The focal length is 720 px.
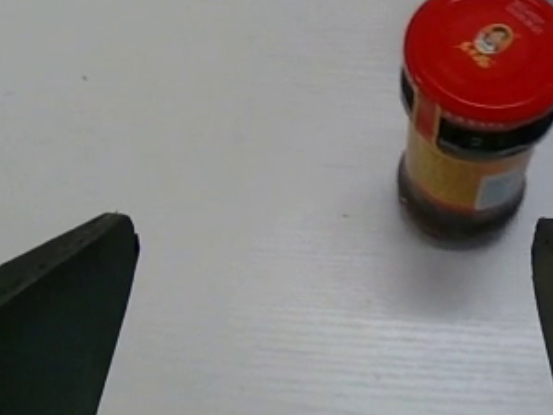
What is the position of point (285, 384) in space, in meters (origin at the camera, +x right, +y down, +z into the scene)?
(0.005, 0.085, 0.356)

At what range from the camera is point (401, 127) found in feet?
1.326

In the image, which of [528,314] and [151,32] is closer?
[528,314]

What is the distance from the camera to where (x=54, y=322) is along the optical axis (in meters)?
0.120

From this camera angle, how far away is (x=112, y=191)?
0.412m

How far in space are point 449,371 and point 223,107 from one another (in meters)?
0.195

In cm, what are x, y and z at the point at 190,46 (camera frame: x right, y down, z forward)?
(-5.3, -9.9, 44.6)

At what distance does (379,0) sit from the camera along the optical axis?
442 millimetres

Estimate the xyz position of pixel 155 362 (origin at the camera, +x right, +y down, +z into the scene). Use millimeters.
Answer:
(-59, 76, 370)

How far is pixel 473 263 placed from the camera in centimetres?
36.7

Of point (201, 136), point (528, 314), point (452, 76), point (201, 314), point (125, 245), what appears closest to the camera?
point (125, 245)

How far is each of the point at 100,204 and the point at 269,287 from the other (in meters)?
0.107

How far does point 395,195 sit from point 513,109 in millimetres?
141

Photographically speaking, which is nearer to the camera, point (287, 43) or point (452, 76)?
point (452, 76)

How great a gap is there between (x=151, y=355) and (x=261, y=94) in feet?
0.519

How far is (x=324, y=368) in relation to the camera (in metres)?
0.357

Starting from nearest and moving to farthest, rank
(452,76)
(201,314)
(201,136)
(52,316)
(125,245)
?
(52,316) → (125,245) → (452,76) → (201,314) → (201,136)

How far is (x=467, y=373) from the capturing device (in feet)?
1.134

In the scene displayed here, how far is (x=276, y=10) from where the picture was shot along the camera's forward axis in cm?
45.0

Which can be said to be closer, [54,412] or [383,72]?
[54,412]

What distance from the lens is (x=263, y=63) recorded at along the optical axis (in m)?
0.434

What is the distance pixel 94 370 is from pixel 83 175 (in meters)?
0.295

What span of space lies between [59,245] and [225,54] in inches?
12.90
